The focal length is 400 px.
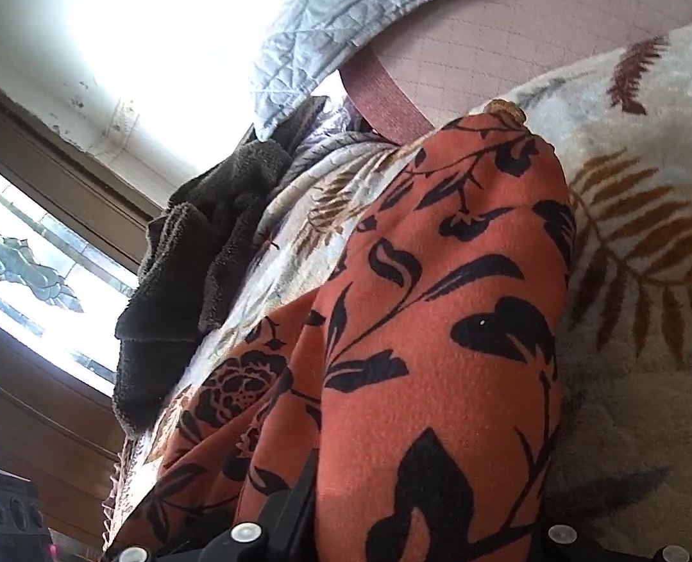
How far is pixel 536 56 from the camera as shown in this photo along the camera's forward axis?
1.256ft

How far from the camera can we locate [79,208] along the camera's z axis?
3.375 ft

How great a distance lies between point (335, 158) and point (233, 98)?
533mm

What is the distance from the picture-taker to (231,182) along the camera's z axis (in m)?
0.66

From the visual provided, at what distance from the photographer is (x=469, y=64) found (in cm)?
43.1

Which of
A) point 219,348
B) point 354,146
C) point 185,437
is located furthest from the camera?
point 354,146

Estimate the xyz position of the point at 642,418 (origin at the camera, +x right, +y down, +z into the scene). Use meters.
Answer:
(0.113, 0.049, 0.113)

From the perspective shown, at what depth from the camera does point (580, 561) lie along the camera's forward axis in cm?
5.2

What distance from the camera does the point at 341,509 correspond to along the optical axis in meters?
0.07

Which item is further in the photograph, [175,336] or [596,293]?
[175,336]

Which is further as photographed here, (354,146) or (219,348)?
(354,146)

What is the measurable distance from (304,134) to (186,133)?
1.859 ft

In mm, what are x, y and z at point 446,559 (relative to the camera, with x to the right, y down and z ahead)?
(18, 52, 59)

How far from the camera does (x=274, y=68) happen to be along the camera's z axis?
484 millimetres

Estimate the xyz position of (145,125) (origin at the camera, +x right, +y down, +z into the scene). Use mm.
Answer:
(-631, -506, 1054)

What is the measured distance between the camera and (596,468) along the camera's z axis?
0.12 meters

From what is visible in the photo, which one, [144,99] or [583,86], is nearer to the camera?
[583,86]

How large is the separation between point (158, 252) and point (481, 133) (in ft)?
1.98

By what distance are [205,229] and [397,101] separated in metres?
0.36

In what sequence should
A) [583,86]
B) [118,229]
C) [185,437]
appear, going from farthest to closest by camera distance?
[118,229], [583,86], [185,437]

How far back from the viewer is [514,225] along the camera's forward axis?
130 mm

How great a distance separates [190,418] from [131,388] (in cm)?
44.9

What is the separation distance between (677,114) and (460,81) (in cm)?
31.0
